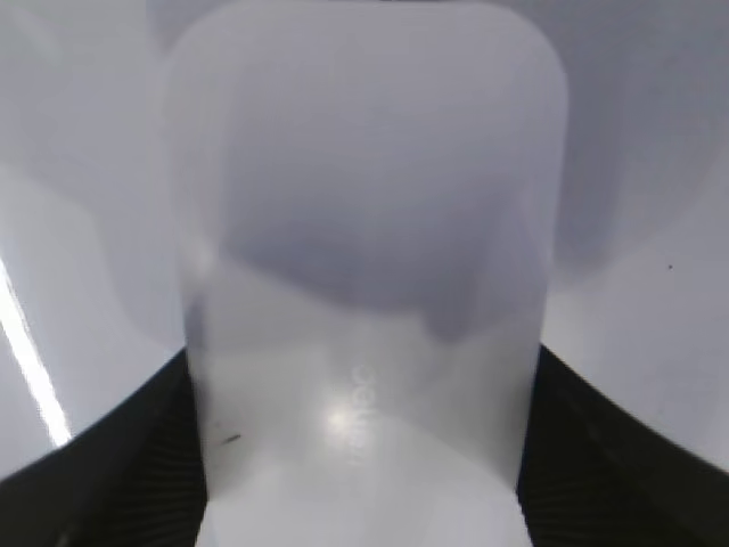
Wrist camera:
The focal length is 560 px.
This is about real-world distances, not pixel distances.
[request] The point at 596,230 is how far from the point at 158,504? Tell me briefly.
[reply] approx 0.138m
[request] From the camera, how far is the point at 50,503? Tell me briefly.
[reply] About 0.065m from the camera.
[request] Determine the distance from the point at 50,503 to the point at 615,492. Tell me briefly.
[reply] 0.067m or so.
